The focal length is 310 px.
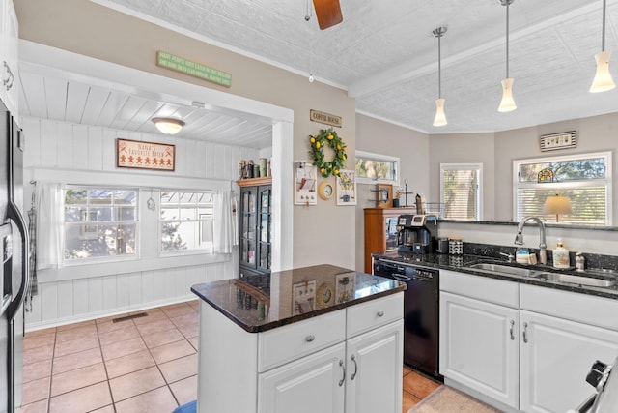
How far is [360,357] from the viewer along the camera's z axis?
1546 mm

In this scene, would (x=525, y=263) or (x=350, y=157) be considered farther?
(x=350, y=157)

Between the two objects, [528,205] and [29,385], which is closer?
[29,385]

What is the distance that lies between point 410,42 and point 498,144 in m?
3.64

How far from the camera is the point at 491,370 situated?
2.07m

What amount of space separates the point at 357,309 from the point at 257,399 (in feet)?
1.98

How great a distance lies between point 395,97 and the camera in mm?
3707

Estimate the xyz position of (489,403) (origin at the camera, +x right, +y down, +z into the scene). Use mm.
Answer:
(1235, 1351, 2133)

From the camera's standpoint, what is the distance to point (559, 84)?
3264mm

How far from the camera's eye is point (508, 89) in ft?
6.63

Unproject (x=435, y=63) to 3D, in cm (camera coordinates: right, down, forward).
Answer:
(104, -118, 257)

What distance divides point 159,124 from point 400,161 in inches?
134

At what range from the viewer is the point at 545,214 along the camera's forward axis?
14.6 feet

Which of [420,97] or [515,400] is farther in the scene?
[420,97]

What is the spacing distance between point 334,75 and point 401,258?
1.85 meters

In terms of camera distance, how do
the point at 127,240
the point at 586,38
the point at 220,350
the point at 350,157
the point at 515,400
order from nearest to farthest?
the point at 220,350
the point at 515,400
the point at 586,38
the point at 350,157
the point at 127,240

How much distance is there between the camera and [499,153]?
5172 millimetres

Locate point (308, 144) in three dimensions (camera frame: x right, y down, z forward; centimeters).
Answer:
(0, -60, 300)

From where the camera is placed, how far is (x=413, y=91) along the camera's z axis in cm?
352

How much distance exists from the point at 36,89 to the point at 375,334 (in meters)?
3.41

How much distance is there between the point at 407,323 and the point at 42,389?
293 centimetres

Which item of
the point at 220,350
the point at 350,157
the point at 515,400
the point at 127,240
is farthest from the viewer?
the point at 127,240

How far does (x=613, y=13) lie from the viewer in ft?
6.64
